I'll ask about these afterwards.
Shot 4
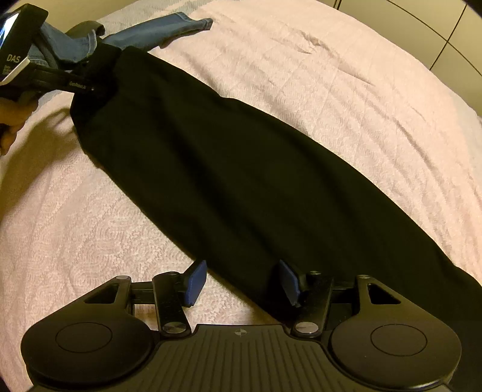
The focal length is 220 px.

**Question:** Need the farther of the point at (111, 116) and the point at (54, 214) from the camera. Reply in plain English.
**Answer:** The point at (111, 116) is the more distant one.

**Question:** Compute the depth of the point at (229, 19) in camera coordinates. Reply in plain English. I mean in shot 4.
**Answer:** 36.0 centimeters or so.

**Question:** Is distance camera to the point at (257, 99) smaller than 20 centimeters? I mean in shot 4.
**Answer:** No

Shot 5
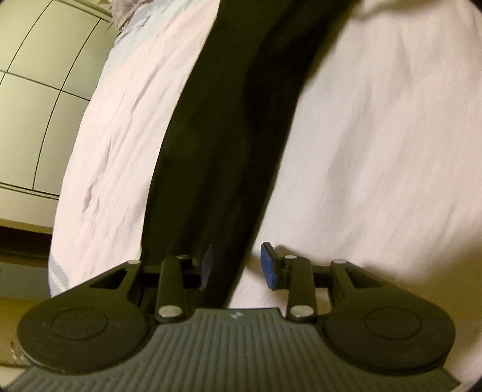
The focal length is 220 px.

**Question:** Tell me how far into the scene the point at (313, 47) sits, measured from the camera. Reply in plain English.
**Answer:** It's 17.1 centimeters away.

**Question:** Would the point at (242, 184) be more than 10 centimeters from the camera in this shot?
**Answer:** Yes

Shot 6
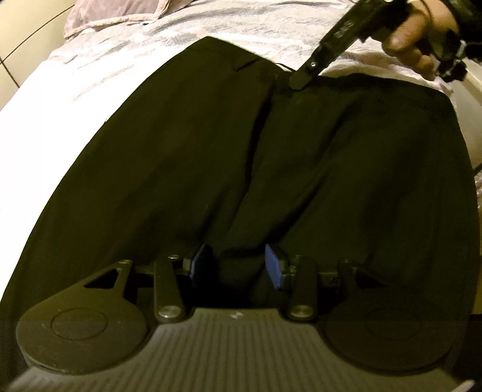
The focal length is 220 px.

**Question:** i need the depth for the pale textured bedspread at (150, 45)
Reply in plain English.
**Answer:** I'd estimate 35.8 centimeters.

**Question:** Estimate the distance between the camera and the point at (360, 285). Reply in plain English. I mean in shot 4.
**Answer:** It's roughly 8.0 centimeters from the lens.

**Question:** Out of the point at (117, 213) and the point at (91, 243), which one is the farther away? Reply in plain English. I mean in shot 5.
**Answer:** The point at (91, 243).

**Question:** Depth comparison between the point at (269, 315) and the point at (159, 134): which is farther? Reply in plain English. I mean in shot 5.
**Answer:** Looks like the point at (159, 134).

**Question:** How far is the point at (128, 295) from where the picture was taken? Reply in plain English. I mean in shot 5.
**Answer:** Maybe 6.6 centimeters.

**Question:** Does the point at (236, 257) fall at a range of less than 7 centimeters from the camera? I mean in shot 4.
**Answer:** No

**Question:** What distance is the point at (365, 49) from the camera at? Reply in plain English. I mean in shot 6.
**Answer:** That's 26.9 centimeters.

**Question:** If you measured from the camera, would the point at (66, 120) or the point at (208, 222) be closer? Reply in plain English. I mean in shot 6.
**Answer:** The point at (208, 222), it seems.

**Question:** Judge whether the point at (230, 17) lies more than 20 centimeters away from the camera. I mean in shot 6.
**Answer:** Yes

